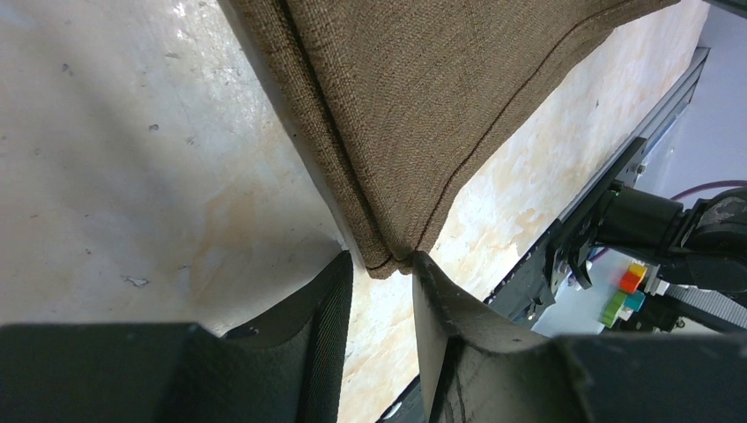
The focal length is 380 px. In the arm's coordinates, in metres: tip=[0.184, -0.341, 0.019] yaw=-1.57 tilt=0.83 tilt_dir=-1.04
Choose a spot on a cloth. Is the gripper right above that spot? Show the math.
Cloth: at (416, 78)
Going straight down, the gripper lands at: (378, 260)
Error right in the image ≈ 0.020 m
Error up in the image ≈ 0.066 m
Image right, in the arm's axes = (cos(yaw), sin(yaw)) = (cos(-1.57), sin(-1.57)) = (0.001, -1.000)
Image up, in the arm's axes = (-sin(yaw), cos(yaw)) = (1.000, 0.001)
Move = error right × image right + error up × image up = 0.020 × (0.001, -1.000) + 0.066 × (1.000, 0.001) = (0.066, -0.020) m
Target = tip + move = (0.184, -0.341) + (0.066, -0.020) = (0.250, -0.361) m
Distance to move = √(0.066² + (-0.020)²) = 0.069 m
Lined up (within 0.02 m)? 0.069 ≥ 0.02, so no
